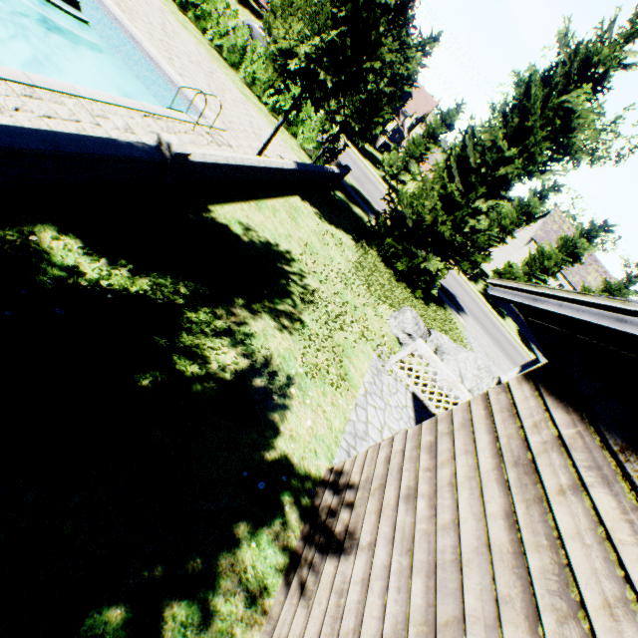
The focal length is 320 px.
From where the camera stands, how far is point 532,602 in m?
1.86

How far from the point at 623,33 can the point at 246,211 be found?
11.4 metres

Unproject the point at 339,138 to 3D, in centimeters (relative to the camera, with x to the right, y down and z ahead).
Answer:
(93, -824, 1453)

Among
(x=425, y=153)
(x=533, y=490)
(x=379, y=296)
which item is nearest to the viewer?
(x=533, y=490)

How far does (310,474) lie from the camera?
4844 millimetres

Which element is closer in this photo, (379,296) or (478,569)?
(478,569)

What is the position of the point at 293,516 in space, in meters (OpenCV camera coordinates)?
(-0.34, 2.63, 4.24)

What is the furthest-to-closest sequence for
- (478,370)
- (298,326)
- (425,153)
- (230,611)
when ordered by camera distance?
(425,153)
(478,370)
(298,326)
(230,611)

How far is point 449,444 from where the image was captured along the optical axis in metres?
3.45

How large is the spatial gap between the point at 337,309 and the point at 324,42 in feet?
21.8

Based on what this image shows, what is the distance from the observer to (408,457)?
3791mm

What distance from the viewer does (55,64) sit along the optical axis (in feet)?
29.5

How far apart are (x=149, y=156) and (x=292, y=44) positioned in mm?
5932

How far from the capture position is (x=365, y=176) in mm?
25953

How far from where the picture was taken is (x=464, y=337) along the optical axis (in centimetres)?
1702

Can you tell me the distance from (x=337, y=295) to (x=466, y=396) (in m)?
4.41

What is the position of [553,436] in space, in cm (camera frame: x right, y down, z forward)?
(193, 96, 262)

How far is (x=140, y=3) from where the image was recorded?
12.2m

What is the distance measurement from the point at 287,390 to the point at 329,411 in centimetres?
99

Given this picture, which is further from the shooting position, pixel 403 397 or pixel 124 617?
pixel 403 397

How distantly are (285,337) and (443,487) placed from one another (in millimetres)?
4019

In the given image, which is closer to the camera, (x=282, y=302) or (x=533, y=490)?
(x=533, y=490)

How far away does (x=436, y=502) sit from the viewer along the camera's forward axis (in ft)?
9.68
